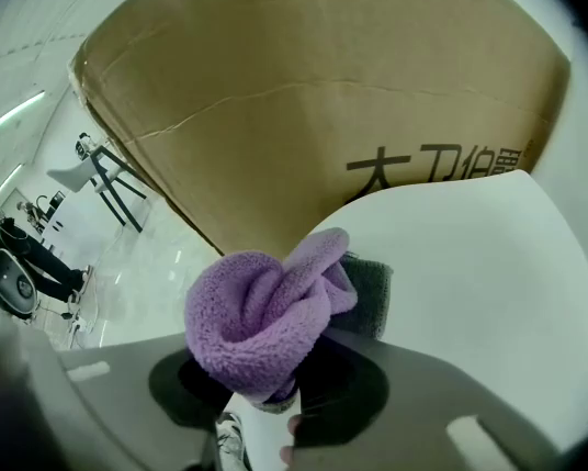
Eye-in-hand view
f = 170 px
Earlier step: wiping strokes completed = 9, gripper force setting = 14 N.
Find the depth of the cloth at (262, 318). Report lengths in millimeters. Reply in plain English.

The camera sees the cloth at (262, 318) at a depth of 79mm.

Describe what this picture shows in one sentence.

A gripper holds a fuzzy purple cloth over a white surface beside a large cardboard box, with a chair and a person's legs in the background on the left.

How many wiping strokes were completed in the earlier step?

9 strokes

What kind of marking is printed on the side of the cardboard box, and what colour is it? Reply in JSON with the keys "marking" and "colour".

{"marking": "Chinese characters", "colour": "black"}

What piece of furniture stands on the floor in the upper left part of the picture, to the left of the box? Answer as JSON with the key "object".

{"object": "chair"}

